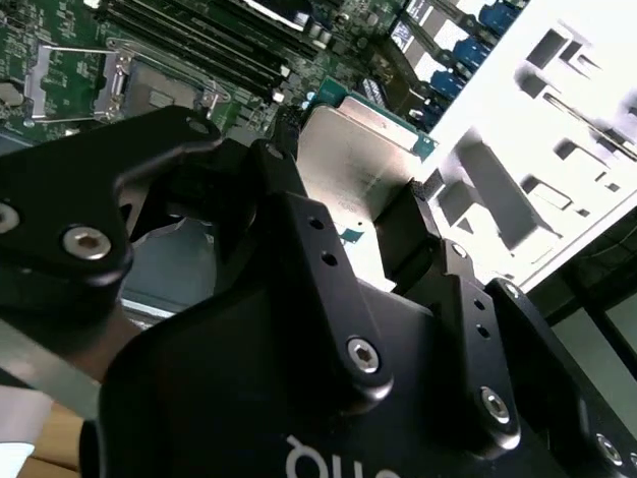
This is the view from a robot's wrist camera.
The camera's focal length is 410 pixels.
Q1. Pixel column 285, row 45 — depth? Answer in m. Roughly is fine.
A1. 0.32 m

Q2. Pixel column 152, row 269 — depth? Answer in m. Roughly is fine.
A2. 0.42 m

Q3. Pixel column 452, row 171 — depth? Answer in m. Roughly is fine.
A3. 0.42 m

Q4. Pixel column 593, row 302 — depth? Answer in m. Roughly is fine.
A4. 1.40 m

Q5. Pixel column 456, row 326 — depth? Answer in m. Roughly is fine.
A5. 0.09 m

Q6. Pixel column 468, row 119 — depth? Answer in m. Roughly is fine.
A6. 0.21 m

